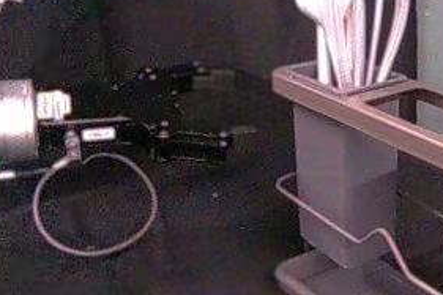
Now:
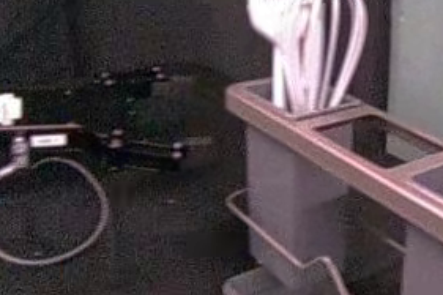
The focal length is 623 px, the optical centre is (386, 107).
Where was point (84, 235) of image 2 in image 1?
[136, 227]
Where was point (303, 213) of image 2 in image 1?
[355, 190]
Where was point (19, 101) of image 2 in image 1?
[68, 97]
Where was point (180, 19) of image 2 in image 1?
[209, 21]
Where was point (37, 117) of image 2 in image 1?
[86, 112]
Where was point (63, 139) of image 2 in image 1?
[113, 132]
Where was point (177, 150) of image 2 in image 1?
[223, 139]
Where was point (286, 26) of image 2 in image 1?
[330, 5]
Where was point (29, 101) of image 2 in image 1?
[77, 97]
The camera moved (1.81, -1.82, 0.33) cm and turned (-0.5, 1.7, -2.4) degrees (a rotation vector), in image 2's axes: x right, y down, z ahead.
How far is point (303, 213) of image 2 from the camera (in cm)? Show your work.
In image 1: (355, 190)
Lens distortion: small
Without the rotation = (355, 190) rotated by (0.5, -1.7, 2.4) degrees = (333, 183)
Disparity in x = 333 − 303 = 30 px
Pixels from centre = 333 − 386 = -53 px
Depth = (focal length × move right − pixels from centre × move ahead) ÷ disparity = (623 × 1.81 − (-53) × 0.33) ÷ 30 = (1127.63 − (-17.49)) ÷ 30 = 1145.12 ÷ 30 = 38.2 cm
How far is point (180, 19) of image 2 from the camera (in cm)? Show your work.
In image 1: (209, 21)
Lens distortion: small
Without the rotation = (209, 21) rotated by (0.5, -1.7, 2.4) degrees = (193, 7)
Disparity in x = 193 − 180 = 13 px
Pixels from centre = 193 − 386 = -193 px
Depth = (focal length × move right − pixels from centre × move ahead) ÷ disparity = (623 × 1.81 − (-193) × 0.33) ÷ 13 = (1127.63 − (-63.69)) ÷ 13 = 1191.32 ÷ 13 = 91.6 cm
